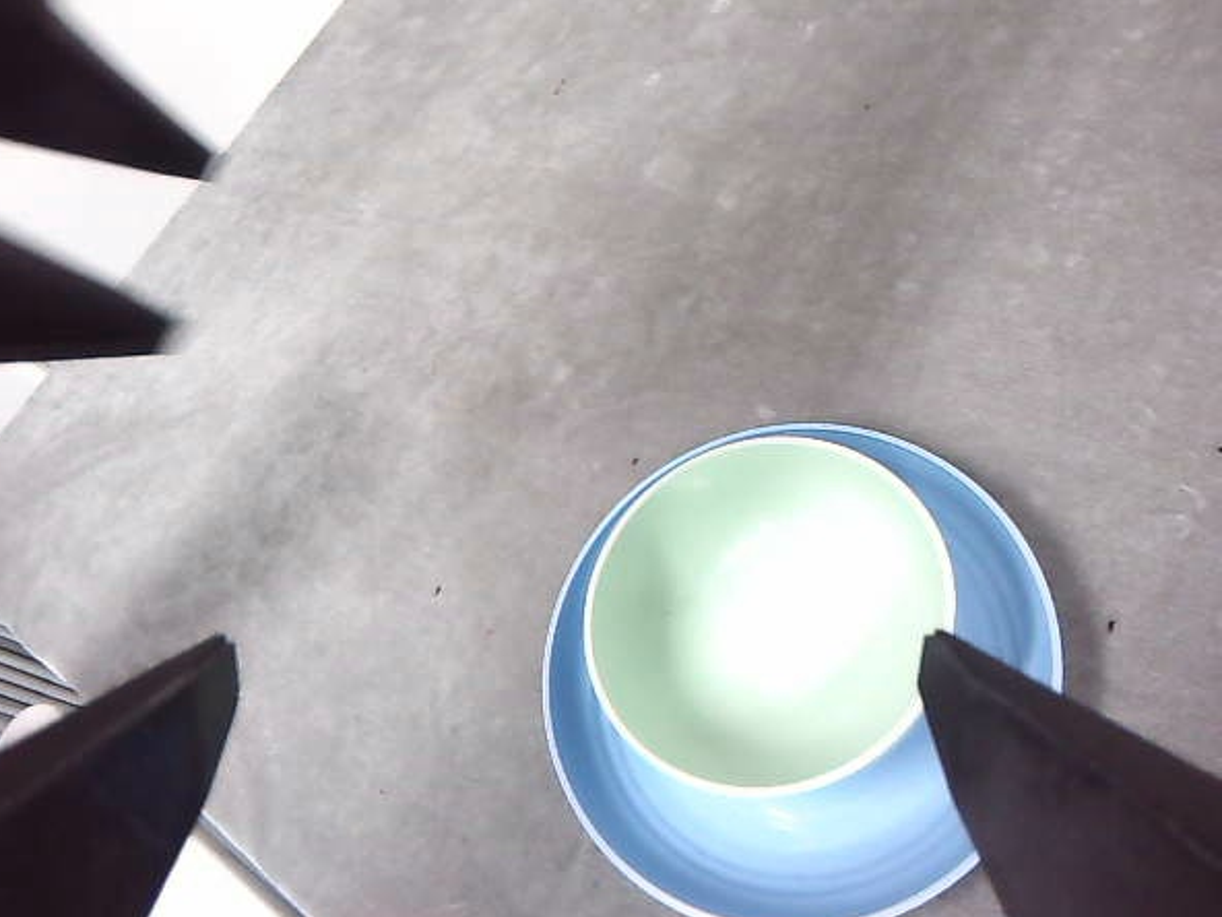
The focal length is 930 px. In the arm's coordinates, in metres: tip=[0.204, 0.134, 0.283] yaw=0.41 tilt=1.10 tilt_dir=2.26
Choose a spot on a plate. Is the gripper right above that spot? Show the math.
Plate: pixel (808, 874)
Where the gripper would land: below the image
Offset right in the image ≈ -0.040 m
Offset up in the image ≈ 0.029 m
Image right, in the arm's axes = (cos(yaw), sin(yaw)) = (cos(0.41), sin(0.41)) = (0.917, 0.399)
Image up, in the arm's axes = (-sin(yaw), cos(yaw)) = (-0.399, 0.917)
Move = offset right × image right + offset up × image up = -0.040 × (0.917, 0.399) + 0.029 × (-0.399, 0.917) = (-0.048, 0.011) m
New position = tip + move = (0.204, 0.134) + (-0.048, 0.011) = (0.156, 0.145) m
Distance to move = √((-0.048)² + 0.011²) = 0.049 m
Lined up (within 0.02 m)? 0.049 ≥ 0.02, so no
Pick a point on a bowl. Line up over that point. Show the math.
Bowl: pixel (770, 612)
Where the gripper would land: below the image
Offset right in the image ≈ -0.039 m
Offset up in the image ≈ 0.129 m
Image right, in the arm's axes = (cos(yaw), sin(yaw)) = (cos(0.41), sin(0.41)) = (0.917, 0.399)
Image up, in the arm's axes = (-sin(yaw), cos(yaw)) = (-0.399, 0.917)
Move = offset right × image right + offset up × image up = -0.039 × (0.917, 0.399) + 0.129 × (-0.399, 0.917) = (-0.087, 0.103) m
New position = tip + move = (0.204, 0.134) + (-0.087, 0.103) = (0.117, 0.237) m
Distance to move = √((-0.087)² + 0.103²) = 0.135 m
Already lined up (within 0.02 m)? 0.135 ≥ 0.02, so no
